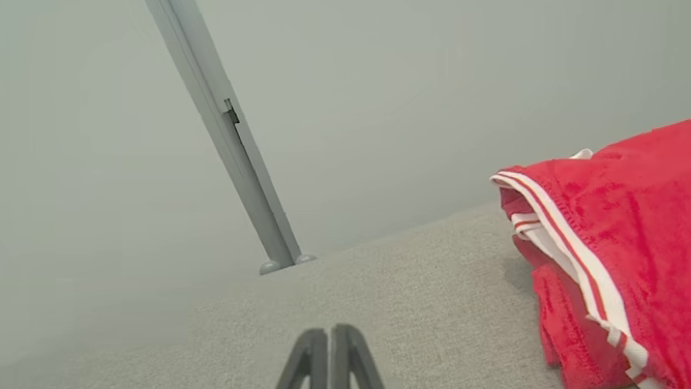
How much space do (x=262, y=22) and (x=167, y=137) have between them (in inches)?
8.66

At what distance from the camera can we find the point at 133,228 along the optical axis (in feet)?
2.732

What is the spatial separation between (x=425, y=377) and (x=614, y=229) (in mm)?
135

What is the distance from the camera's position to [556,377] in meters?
0.271

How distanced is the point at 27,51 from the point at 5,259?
14.00 inches

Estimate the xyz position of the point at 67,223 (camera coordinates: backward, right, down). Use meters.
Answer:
(-0.826, -0.463, 0.046)

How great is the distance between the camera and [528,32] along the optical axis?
28.55 inches

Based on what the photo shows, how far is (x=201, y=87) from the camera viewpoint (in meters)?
0.762

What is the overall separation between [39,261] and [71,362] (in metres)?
0.453

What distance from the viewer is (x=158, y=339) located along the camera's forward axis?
1.486 feet

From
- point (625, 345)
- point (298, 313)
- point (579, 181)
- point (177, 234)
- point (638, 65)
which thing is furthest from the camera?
point (177, 234)

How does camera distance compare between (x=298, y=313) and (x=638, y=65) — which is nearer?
(x=298, y=313)

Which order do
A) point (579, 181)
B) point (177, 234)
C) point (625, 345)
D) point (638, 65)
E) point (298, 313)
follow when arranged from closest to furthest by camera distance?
point (625, 345)
point (579, 181)
point (298, 313)
point (638, 65)
point (177, 234)

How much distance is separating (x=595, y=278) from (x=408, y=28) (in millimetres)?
524

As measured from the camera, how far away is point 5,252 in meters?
0.840

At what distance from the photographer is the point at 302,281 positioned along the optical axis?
474 mm

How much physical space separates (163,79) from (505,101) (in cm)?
48.1

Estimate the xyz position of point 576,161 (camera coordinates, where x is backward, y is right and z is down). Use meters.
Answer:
(-0.347, 0.147, -0.020)

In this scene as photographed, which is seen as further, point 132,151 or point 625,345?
point 132,151

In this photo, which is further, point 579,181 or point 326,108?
point 326,108

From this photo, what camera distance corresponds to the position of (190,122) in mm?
778

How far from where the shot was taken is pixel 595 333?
260mm

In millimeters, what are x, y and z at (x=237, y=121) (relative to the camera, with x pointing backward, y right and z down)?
(-775, -163, -106)
